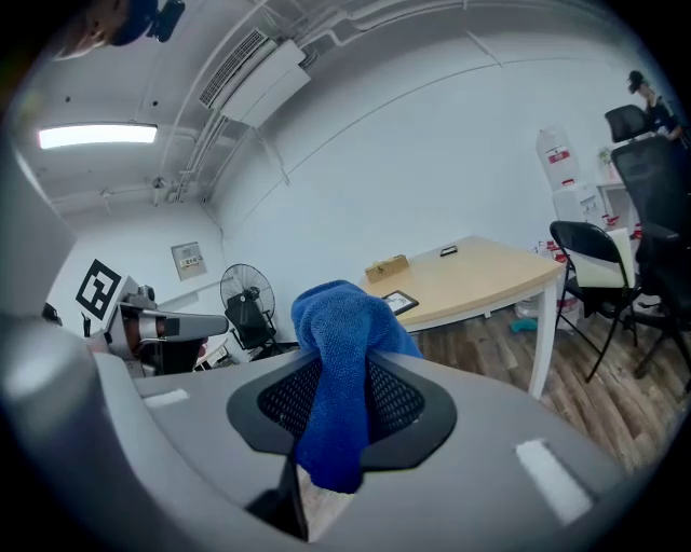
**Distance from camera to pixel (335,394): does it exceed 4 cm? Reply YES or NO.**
YES

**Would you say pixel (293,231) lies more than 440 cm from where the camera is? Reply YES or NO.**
NO

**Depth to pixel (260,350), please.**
221 cm

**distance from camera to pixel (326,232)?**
165 cm

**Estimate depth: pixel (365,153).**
129 cm

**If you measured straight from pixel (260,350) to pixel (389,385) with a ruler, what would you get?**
279 cm

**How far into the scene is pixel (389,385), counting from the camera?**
7 cm

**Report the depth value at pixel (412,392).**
6 cm

